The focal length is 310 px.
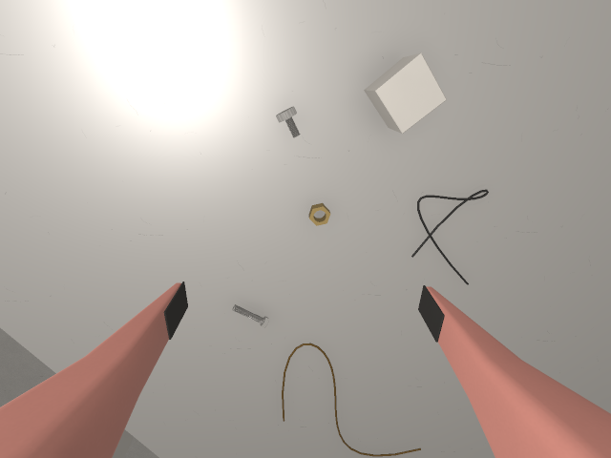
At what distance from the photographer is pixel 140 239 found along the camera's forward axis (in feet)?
1.408

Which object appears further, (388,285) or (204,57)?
(388,285)

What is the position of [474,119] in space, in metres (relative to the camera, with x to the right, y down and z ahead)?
(0.210, -0.136, 0.383)

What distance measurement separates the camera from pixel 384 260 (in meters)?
0.464

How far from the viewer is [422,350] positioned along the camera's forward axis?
0.548 m

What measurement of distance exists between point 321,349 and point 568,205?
43.5 centimetres

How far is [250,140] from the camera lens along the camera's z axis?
380 millimetres

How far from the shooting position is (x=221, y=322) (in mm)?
499

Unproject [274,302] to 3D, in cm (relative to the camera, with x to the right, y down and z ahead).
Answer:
(-4.9, 11.7, 48.7)

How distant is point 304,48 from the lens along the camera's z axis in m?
0.341

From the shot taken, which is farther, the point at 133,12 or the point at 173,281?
the point at 173,281

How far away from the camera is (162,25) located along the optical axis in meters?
0.326

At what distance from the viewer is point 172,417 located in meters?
0.590

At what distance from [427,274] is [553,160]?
0.740 ft

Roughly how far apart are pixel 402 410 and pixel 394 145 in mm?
528

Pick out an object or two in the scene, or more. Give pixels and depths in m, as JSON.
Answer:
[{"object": "nut", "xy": [321, 219], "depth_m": 0.423}, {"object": "block", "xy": [406, 93], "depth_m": 0.315}, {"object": "bolt", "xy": [289, 120], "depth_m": 0.357}]

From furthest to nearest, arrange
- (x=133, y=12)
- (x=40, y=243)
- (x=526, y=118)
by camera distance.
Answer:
(x=40, y=243) → (x=526, y=118) → (x=133, y=12)

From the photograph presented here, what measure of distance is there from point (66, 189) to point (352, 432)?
0.670 m
